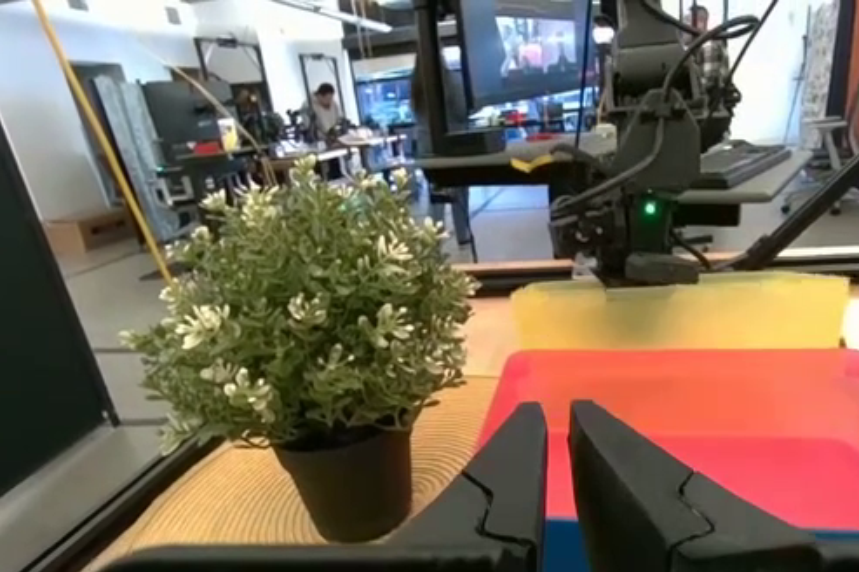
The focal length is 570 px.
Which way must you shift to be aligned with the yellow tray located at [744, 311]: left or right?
right
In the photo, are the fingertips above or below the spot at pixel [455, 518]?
above
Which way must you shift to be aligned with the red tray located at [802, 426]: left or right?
right
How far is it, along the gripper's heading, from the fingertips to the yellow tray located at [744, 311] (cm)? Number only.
31.8
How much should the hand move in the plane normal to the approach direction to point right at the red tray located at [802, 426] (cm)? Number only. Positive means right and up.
20.3, -15.0
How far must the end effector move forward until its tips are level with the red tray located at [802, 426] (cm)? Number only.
25.2
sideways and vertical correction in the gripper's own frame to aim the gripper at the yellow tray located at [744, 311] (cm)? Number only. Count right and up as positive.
17.9, -8.7
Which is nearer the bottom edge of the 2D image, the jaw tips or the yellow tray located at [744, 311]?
the jaw tips
